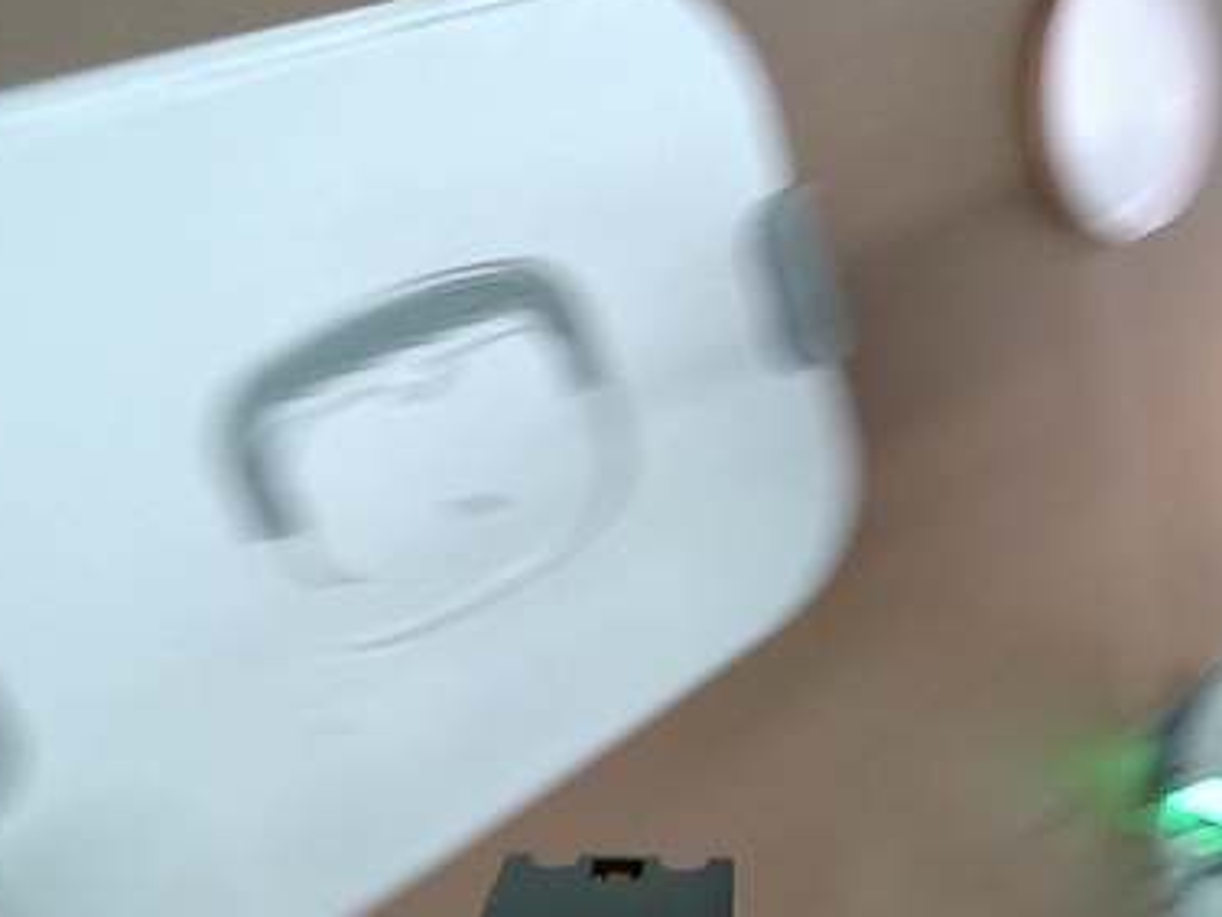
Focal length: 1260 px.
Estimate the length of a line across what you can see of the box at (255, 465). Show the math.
Real size ≈ 24.2 cm
Edge pixels: (157, 58), (363, 911)
Size in the image = √((363 − 157)² + (911 − 58)²) = 878 px
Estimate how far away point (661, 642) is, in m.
0.447
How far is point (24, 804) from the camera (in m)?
0.311
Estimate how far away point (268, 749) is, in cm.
35.1
